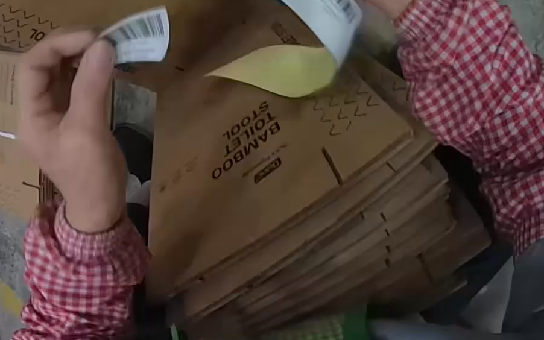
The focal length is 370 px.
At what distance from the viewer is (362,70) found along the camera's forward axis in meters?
0.39

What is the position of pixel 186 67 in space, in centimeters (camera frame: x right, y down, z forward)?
(-17.5, -21.4, 73.6)

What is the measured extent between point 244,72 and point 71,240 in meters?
0.29

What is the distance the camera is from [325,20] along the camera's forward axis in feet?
0.90

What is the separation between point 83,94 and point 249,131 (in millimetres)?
265

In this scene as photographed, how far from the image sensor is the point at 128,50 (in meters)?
0.21

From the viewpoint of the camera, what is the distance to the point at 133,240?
291 mm

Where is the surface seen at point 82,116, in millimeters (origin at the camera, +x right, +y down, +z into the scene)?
(-110, -30, 195)

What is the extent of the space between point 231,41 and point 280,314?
1.829 ft

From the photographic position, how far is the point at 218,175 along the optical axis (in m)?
0.43

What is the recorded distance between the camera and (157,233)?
44.0cm

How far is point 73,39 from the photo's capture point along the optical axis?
0.591 ft

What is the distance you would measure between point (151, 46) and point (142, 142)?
61.1 centimetres

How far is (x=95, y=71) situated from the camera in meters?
0.19

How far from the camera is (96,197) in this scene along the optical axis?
0.22 meters

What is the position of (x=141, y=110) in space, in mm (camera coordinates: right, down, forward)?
(-283, -130, 767)
